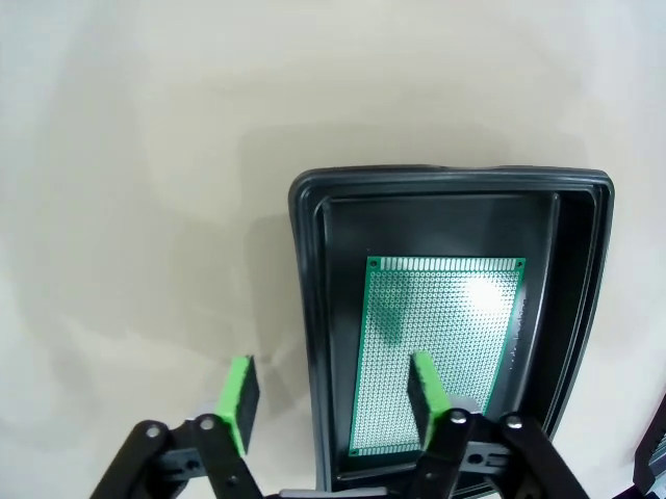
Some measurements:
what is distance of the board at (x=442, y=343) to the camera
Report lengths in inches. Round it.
about 7 in
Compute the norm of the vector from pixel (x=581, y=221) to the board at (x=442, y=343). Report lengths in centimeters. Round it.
about 9 cm
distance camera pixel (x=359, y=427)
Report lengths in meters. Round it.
about 0.19 m
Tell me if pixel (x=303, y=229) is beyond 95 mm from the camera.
yes
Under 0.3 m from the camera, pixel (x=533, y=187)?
yes
